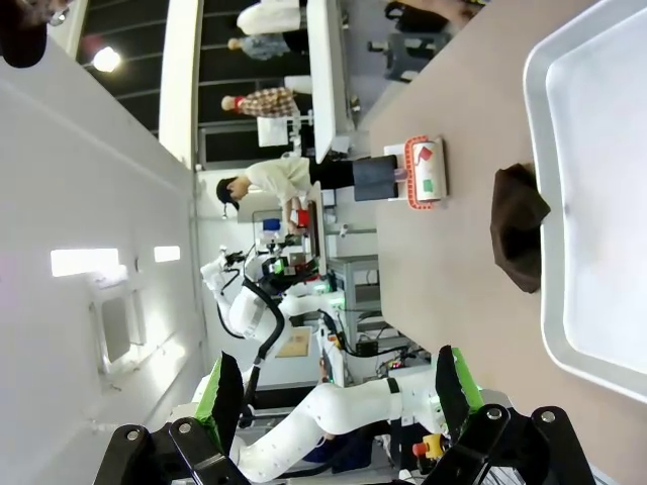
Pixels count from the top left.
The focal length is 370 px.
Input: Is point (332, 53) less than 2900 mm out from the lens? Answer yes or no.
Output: yes
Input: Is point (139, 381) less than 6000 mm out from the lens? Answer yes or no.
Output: yes
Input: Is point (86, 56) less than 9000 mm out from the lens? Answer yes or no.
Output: yes
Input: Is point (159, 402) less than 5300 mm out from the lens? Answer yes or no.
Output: yes
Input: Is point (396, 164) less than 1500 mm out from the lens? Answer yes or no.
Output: yes
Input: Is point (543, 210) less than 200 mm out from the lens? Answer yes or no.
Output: no
